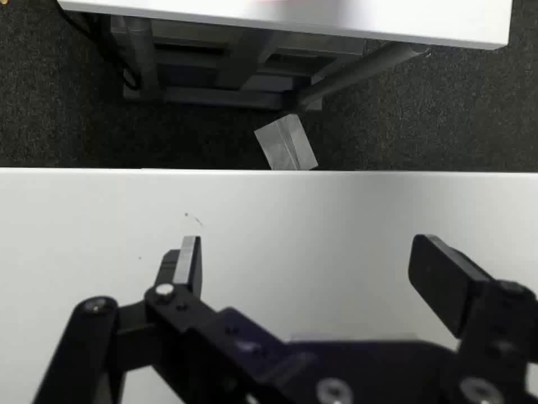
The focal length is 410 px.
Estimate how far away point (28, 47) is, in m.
1.162
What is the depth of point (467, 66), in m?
1.448
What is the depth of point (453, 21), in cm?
52.5
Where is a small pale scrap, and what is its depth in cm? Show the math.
Pixel: (282, 138)
Opposite edges: (265, 156), (307, 138)
Size in the image = √((307 − 265)² + (156 − 138)²) = 46 px
Real size ≈ 14.6 cm
Depth = focal length × real size / size in the image = 410 × 14.6 / 46 = 130.1 cm
